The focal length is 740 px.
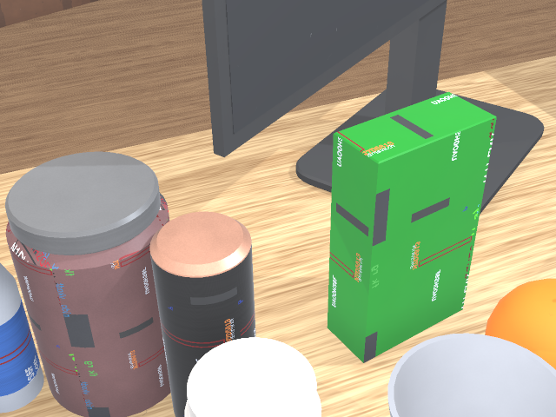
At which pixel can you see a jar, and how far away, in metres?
[92, 279], 0.386 metres

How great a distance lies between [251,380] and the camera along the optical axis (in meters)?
0.35

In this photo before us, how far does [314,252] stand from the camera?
586 millimetres

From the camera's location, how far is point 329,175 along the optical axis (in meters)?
0.66

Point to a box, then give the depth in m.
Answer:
(405, 220), 0.438 m

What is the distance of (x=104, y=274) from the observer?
0.39m

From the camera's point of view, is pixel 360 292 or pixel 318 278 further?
pixel 318 278

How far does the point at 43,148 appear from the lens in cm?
246.3

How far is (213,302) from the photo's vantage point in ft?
1.24

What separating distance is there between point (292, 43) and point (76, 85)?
8.384 ft

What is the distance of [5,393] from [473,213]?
0.31 m

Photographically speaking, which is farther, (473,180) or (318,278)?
(318,278)

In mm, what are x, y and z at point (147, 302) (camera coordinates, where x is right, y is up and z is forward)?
(-73, -53, 414)

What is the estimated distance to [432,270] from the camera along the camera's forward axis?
48.2 cm

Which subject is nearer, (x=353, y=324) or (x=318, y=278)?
(x=353, y=324)

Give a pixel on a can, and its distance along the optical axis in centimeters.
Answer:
(201,290), 37.2 centimeters

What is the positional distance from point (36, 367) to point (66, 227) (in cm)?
13.5

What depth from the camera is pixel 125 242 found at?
1.279 feet

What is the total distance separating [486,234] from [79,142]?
2.08 meters

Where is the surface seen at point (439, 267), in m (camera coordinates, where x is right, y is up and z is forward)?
(0.105, -0.038, 0.484)
